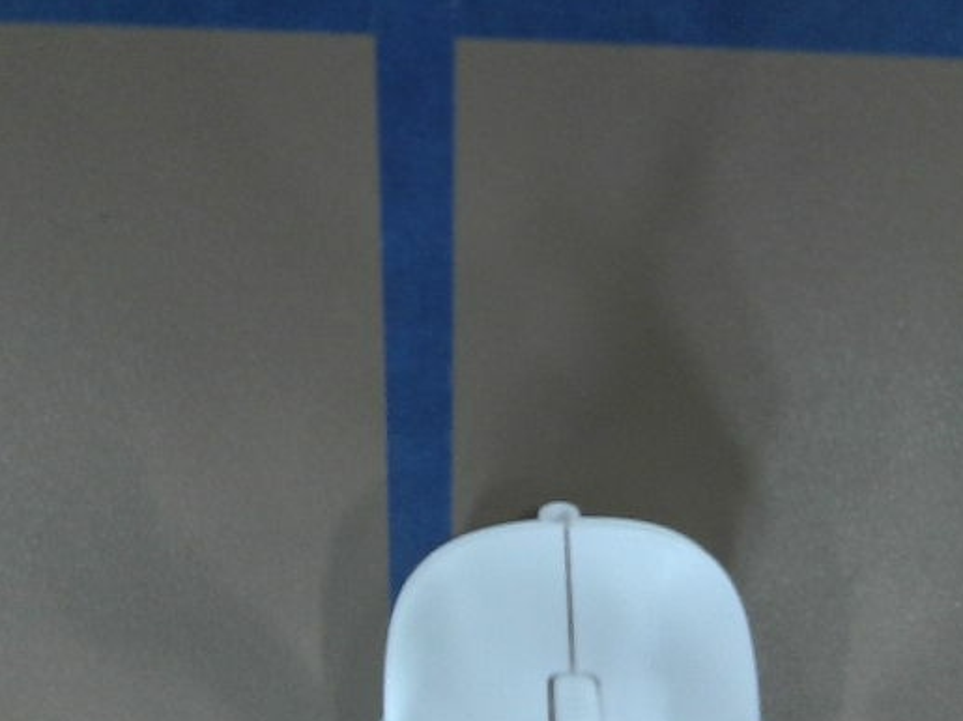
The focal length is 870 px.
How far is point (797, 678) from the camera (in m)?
0.150
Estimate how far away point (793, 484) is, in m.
0.136
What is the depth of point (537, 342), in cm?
12.6
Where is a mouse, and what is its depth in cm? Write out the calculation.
Position in the image: (571, 664)
Opposite edges: (386, 666), (754, 666)
Apparent span = 754 - 386 = 368 px
Actual span ≈ 5.8 cm
Depth = focal length × actual span / apparent span = 870 × 5.8 / 368 = 13.7 cm
